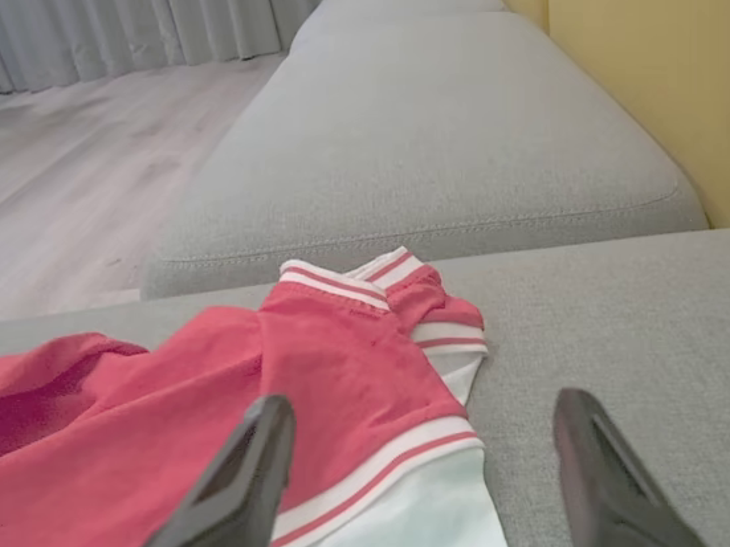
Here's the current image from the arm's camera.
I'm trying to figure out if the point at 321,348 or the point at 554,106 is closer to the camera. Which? the point at 321,348
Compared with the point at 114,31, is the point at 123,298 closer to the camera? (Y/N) Y
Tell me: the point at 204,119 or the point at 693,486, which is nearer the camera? the point at 693,486
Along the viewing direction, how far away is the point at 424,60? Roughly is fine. 108cm
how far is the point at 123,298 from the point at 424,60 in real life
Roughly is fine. 76cm
